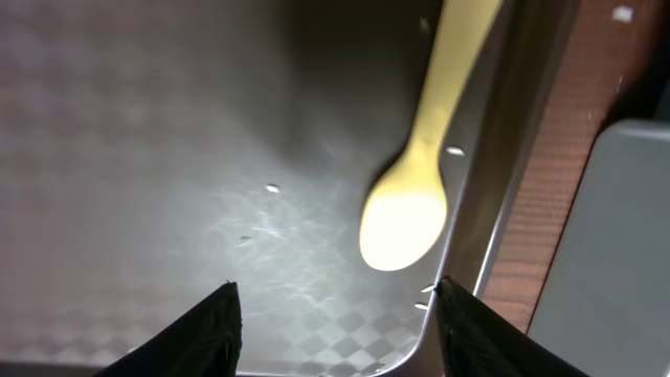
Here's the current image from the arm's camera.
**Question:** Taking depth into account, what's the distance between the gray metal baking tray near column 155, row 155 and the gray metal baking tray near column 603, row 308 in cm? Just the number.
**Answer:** 19.1

